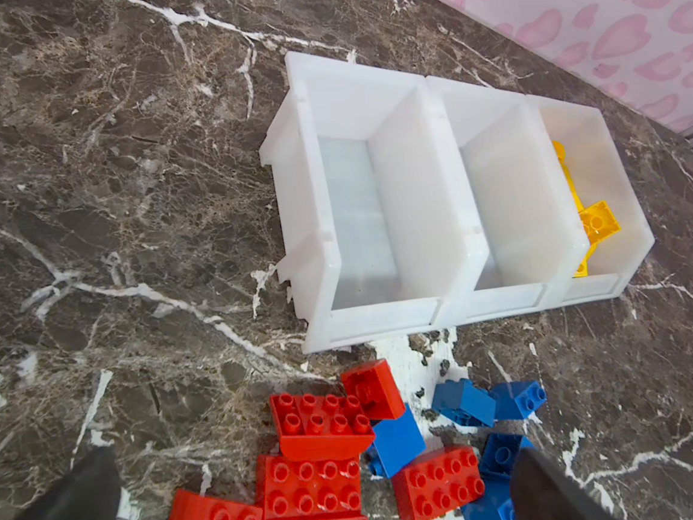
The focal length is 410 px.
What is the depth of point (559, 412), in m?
0.375
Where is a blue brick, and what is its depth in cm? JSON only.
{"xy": [400, 444], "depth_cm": 28.1}
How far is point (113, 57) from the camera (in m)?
0.303
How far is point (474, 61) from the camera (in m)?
0.510
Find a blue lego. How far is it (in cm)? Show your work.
Pixel: (460, 401)
Opposite edges: (432, 400), (495, 403)
Size in pixels = sqrt((495 - 432)**2 + (403 - 400)**2) = 63 px
Real size ~ 4.5 cm
Depth = focal length * real size / size in pixels = 410 * 4.5 / 63 = 29.3 cm
